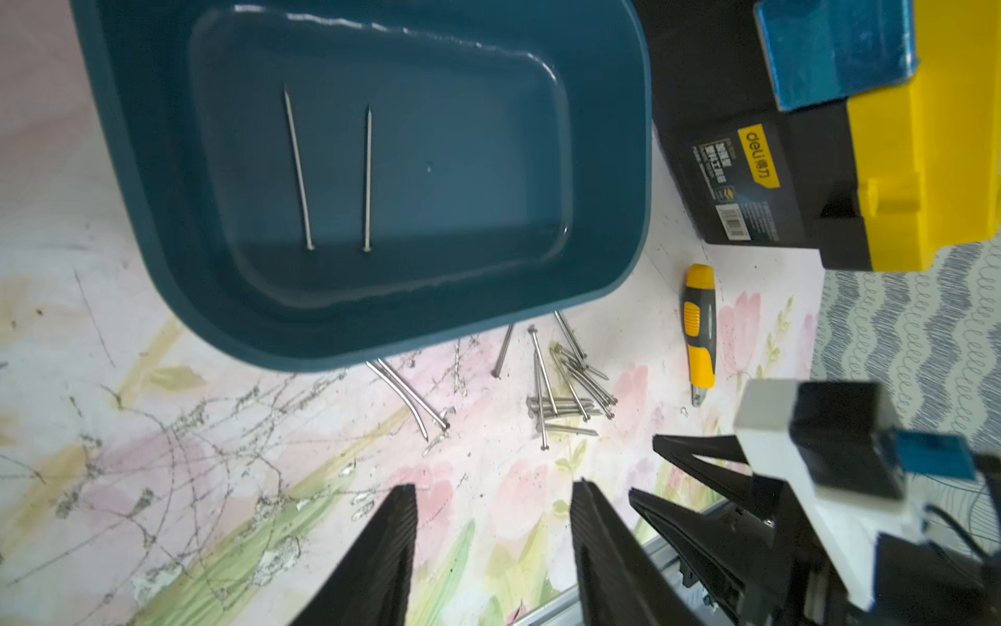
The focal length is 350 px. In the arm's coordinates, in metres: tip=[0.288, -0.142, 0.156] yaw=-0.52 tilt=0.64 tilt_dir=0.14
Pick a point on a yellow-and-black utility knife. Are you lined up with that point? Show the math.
Yellow-and-black utility knife: at (698, 324)
Going straight down, the gripper lands at: (378, 374)
Error right in the image ≈ 0.314 m
Error up in the image ≈ 0.006 m
Image right, in the arm's axes = (cos(yaw), sin(yaw)) = (cos(-0.52), sin(-0.52)) = (0.868, -0.497)
Image up, in the arm's axes = (-sin(yaw), cos(yaw)) = (0.497, 0.868)
Move = error right × image right + error up × image up = 0.314 × (0.868, -0.497) + 0.006 × (0.497, 0.868) = (0.276, -0.151) m
New position = tip + move = (0.288, -0.142) + (0.276, -0.151) = (0.564, -0.293) m
Length of the move = √(0.276² + (-0.151)²) = 0.315 m
Lined up (within 0.02 m)? 0.315 ≥ 0.02, so no
